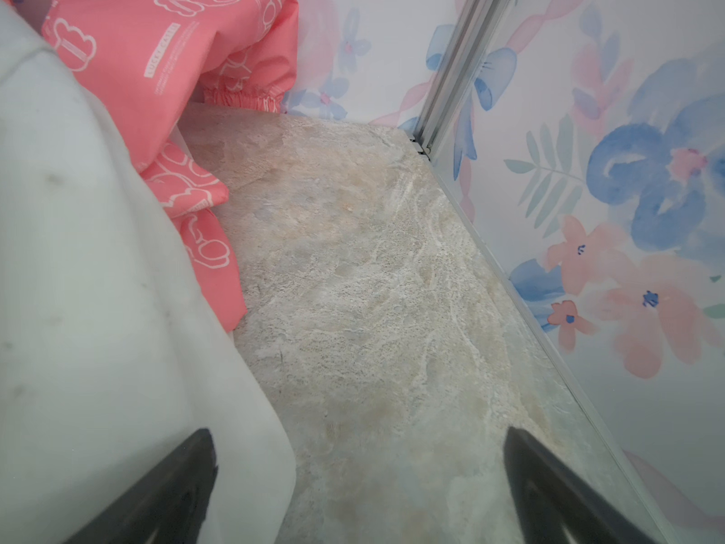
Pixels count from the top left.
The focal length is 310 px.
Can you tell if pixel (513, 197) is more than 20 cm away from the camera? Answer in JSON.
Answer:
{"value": true}
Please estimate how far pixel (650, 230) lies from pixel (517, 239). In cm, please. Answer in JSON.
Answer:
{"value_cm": 12.5}
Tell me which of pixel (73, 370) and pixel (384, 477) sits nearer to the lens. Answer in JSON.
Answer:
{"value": "pixel (73, 370)"}
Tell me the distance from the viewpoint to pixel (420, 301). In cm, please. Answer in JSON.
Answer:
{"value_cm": 25.2}
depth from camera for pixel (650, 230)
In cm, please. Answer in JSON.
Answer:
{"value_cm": 25.1}
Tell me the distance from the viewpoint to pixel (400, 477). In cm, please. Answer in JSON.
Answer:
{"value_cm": 17.1}
